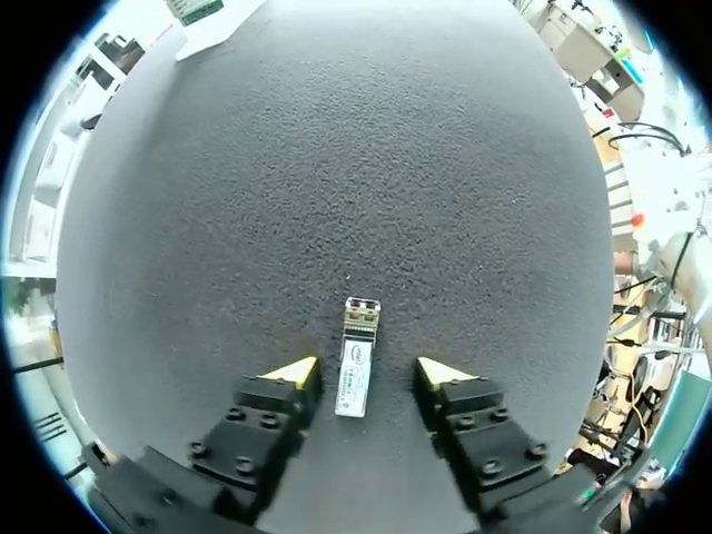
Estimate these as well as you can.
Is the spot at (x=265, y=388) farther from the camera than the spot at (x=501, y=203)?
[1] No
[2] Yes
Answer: [1]
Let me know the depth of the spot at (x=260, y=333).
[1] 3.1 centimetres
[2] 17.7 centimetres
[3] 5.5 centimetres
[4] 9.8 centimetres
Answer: [4]
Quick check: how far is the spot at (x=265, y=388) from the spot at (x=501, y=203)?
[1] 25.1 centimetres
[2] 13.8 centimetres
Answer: [2]
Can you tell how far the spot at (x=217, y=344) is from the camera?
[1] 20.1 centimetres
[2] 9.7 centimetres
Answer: [2]
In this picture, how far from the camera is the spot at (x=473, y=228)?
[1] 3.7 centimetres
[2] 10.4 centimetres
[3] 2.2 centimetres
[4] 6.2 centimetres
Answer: [2]
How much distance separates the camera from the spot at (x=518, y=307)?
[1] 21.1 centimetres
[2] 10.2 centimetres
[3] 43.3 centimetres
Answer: [2]
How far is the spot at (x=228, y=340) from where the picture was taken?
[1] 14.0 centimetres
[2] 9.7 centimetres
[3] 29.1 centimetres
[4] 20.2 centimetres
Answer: [2]
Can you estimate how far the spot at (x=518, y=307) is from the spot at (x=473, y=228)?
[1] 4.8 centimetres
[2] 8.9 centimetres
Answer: [1]
